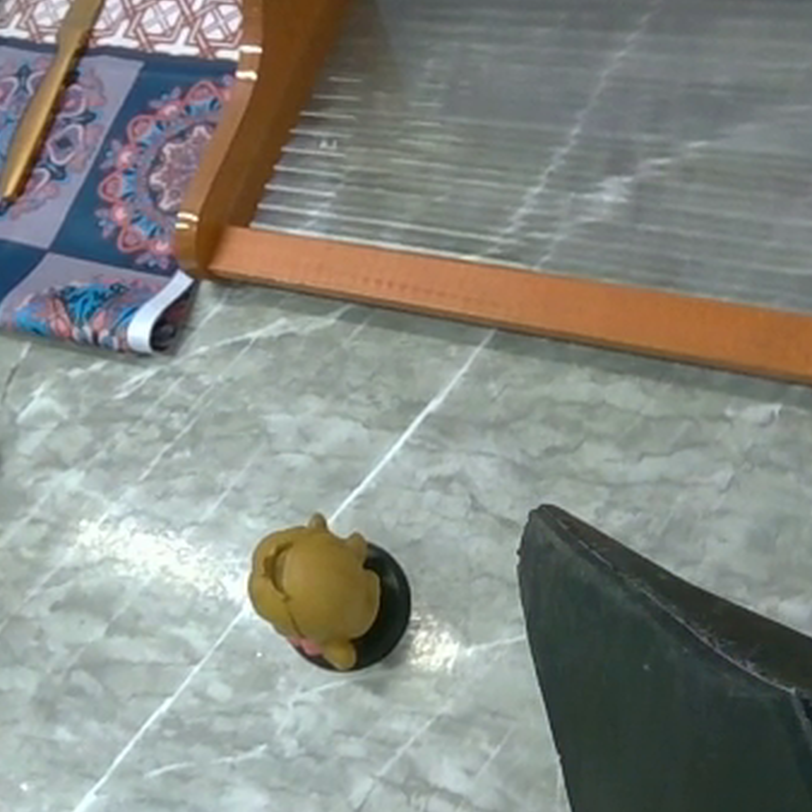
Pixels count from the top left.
**How distant is the yellow toy at (330, 592) from the gripper fingertips?
1) 0.387 m
2) 0.144 m
3) 0.088 m
4) 0.237 m**
2

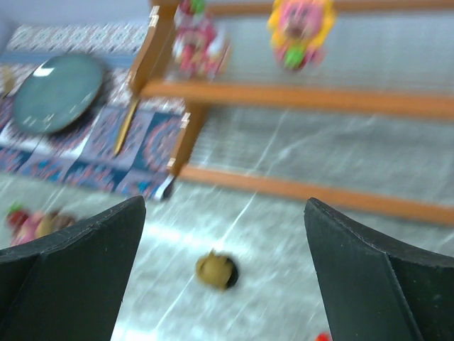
**How distant is the yellow toy at (300, 24) from the gripper fingertips?
1) 0.182 m
2) 0.089 m
3) 0.373 m**
1

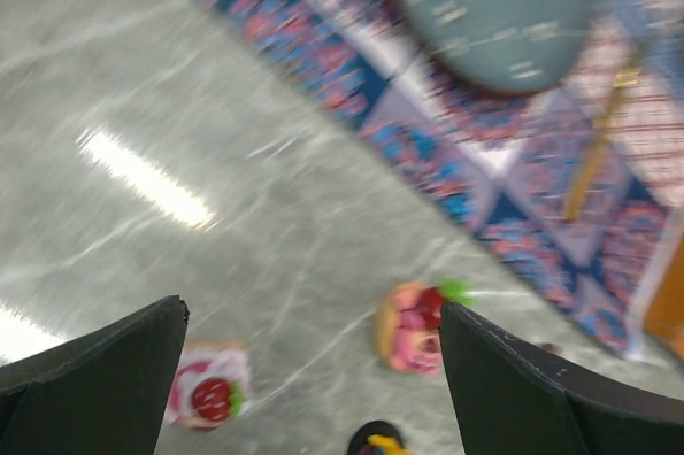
**How distant is the gold knife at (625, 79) from the gripper fingertips?
1) 0.258 m
2) 0.428 m**
2

